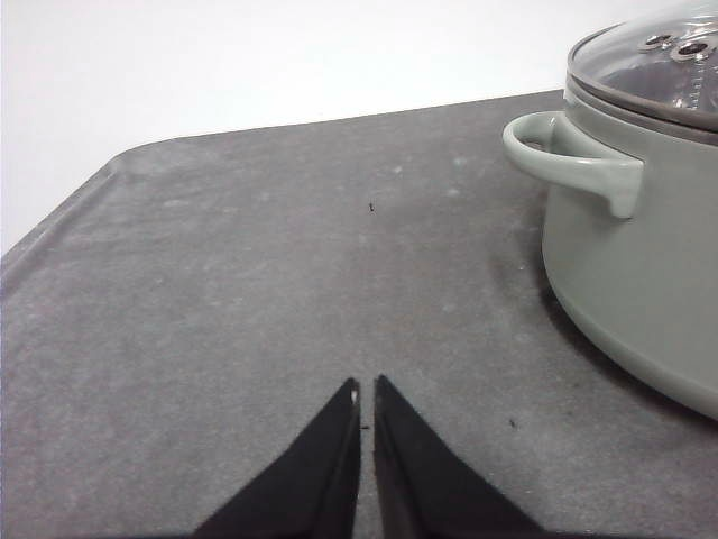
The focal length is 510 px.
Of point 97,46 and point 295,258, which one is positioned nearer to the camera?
point 295,258

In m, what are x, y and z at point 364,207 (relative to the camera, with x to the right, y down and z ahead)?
(-0.009, -0.058, 0.479)

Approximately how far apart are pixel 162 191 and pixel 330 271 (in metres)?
0.290

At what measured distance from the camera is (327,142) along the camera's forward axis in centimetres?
66.1

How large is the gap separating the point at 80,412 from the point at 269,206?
0.870ft

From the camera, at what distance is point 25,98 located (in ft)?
2.298

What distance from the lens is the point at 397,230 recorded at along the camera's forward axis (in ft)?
1.418

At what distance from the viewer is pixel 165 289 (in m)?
0.398

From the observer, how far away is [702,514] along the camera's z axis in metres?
0.205

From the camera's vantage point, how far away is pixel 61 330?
1.206ft

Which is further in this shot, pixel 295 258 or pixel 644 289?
pixel 295 258

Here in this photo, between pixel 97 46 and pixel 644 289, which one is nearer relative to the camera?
pixel 644 289

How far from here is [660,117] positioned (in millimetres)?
188

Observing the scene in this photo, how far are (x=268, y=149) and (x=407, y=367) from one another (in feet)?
1.486

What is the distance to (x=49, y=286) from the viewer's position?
423mm

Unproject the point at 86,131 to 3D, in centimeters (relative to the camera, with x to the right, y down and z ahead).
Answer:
(-40.7, -19.4, 72.8)

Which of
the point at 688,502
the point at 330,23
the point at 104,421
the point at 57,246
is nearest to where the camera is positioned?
the point at 688,502

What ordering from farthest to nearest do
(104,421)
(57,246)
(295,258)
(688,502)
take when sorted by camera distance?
(57,246) > (295,258) > (104,421) > (688,502)

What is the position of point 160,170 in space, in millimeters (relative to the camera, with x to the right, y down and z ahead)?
(-269, -125, 647)

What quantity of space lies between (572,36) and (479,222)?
1.338 ft

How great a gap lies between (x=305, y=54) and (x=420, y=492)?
27.36 inches

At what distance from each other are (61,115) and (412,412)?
0.790 meters

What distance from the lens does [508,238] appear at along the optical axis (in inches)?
15.72
